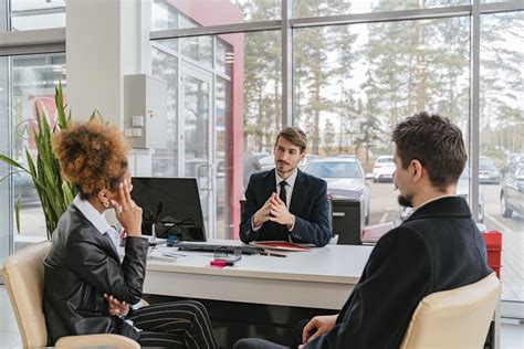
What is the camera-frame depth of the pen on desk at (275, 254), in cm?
255.4
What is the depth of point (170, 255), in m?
2.52
